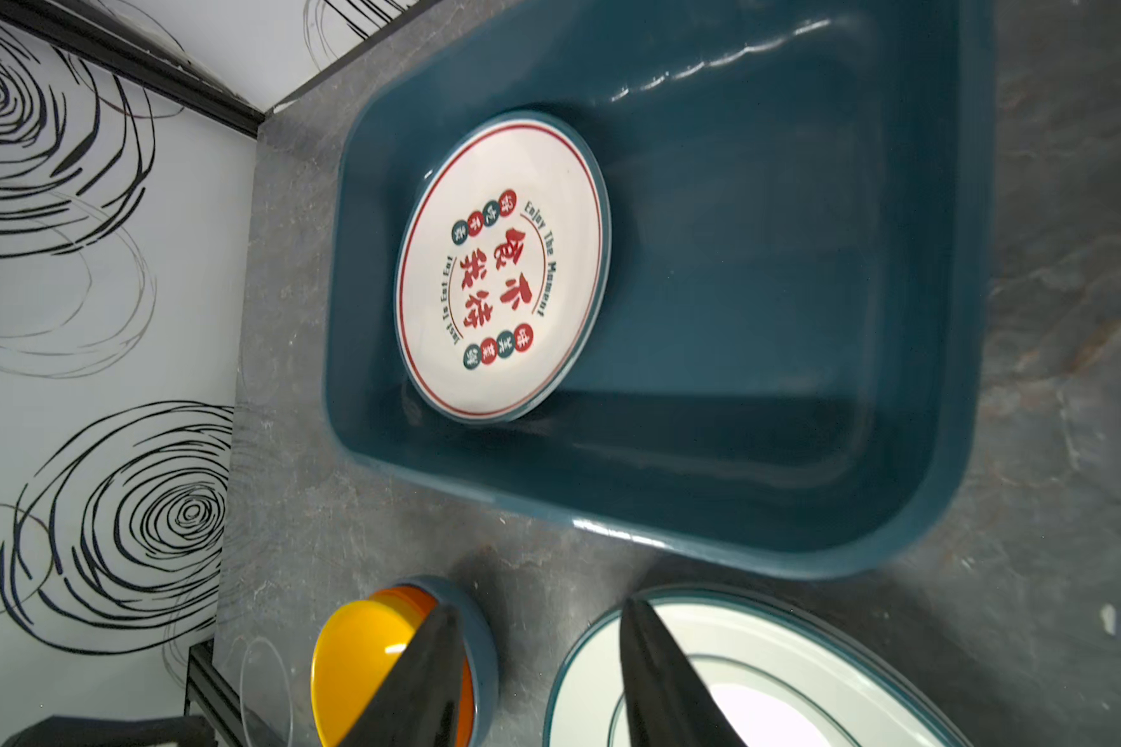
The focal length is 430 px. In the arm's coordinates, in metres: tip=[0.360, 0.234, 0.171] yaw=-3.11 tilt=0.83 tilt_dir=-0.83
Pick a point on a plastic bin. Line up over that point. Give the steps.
Plastic bin: at (766, 316)
Where the gripper would land: (666, 542)
Gap right in the image ≈ 0.033 m
Gap up in the image ≈ 0.094 m
Image right, in the arm's axes = (cos(yaw), sin(yaw)) = (cos(-3.11), sin(-3.11)) = (-1.000, -0.032)
Image up, in the arm's axes = (-sin(yaw), cos(yaw)) = (0.032, -1.000)
Move = gap right * image right + gap up * image up = 0.033 * (-1.000, -0.032) + 0.094 * (0.032, -1.000) = (-0.030, -0.095) m
Goal = tip + move = (0.360, 0.234) + (-0.030, -0.095) = (0.330, 0.139) m
Distance to move = sqrt((-0.030)^2 + (-0.095)^2) = 0.100 m
Already lined up (within 0.02 m)? 0.100 >= 0.02, so no
